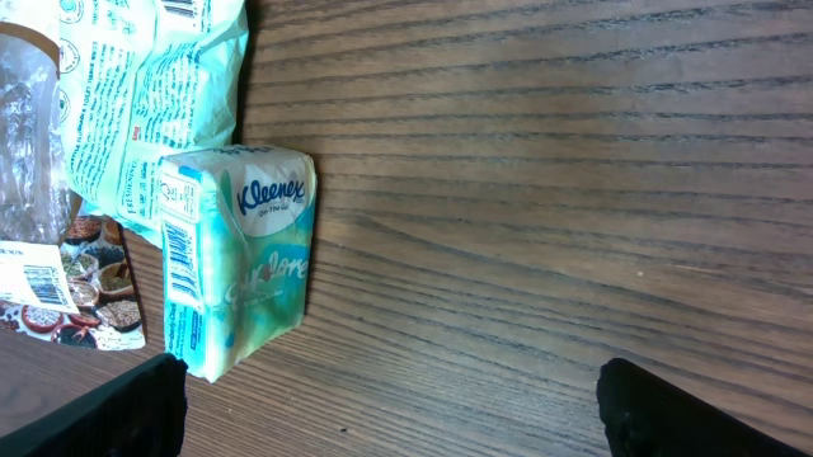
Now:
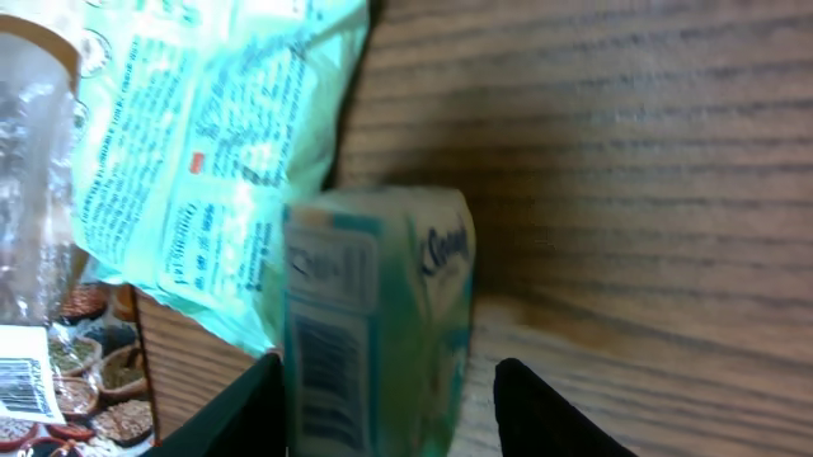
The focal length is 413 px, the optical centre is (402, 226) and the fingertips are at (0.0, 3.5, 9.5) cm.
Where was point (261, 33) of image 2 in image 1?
[172, 42]
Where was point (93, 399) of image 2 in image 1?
[95, 296]
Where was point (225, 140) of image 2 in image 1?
[151, 118]
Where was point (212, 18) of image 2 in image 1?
[143, 29]
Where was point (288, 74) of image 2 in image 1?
[188, 73]
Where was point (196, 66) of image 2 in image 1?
[135, 64]
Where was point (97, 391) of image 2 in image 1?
[97, 291]
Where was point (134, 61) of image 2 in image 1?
[94, 61]
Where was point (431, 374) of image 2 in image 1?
[259, 267]
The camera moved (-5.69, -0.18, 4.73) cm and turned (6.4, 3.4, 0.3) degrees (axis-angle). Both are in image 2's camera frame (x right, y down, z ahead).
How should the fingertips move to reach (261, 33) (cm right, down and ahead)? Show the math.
In image 1: (172, 42)
Lens distortion: small
Corrected for the turn = (172, 42) rotated by (-6.4, -3.4, -0.3) degrees = (149, 91)
Shift in x = 149 - 261 = -112 px
Pixels from centre = 149 - 402 = -253 px
Depth = (focal length * move right - pixels from centre * move ahead) / shift = (413 * (-5.69) - (-253) * 4.73) / (-112) = (-2349.97 - (-1196.69)) / (-112) = -1153.28 / (-112) = 10.3 cm
Right of the camera = (x - centre x) * depth / focal length = (261 - 402) * 10.3 / 413 = -3.5 cm
Down from the camera = (y - centre y) * depth / focal length = (33 - 226) * 10.3 / 413 = -4.8 cm
From the fingertips = (right, down, depth) - fingertips = (-3.5, -4.8, 10.3) - (0.0, 3.5, 9.5) = (-3.5, -8.3, 0.8) cm
If I closed now, would that point be between the fingertips? no
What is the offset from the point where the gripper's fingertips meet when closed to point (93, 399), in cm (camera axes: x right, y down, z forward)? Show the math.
In image 1: (95, 296)
Lens distortion: small
Corrected for the turn = (95, 296) rotated by (-6.4, -3.4, -0.3) degrees = (47, 351)
Shift in y = 351 - 399 = -48 px
Pixels from centre = 351 - 226 = 125 px
Depth = (focal length * move down - pixels from centre * move ahead) / shift = (413 * (-0.18) - 125 * 4.73) / (-48) = (-74.34 - 591.25) / (-48) = -665.59 / (-48) = 13.9 cm
Right of the camera: about -10.6 cm
Down from the camera: about 5.9 cm
From the fingertips = (right, down, depth) - fingertips = (-10.6, 5.9, 13.9) - (0.0, 3.5, 9.5) = (-10.6, 2.4, 4.4) cm
If I closed now, would that point be between the fingertips? no
